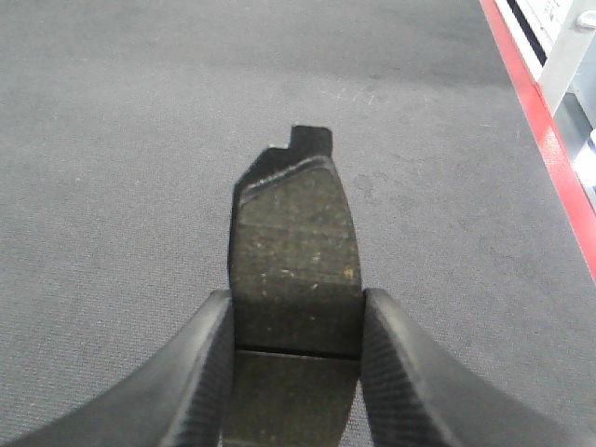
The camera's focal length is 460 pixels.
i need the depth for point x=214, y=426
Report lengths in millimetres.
The camera is 97 millimetres from point x=214, y=426.
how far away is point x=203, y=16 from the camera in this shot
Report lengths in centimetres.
71.4 centimetres from the camera.
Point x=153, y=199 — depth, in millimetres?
I'd estimate 426 millimetres.
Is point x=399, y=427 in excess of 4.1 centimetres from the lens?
yes
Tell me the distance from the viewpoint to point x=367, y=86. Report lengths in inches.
Somewhere near 23.3 inches.
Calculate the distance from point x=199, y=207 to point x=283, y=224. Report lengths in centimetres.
Estimated: 31.3 centimetres.
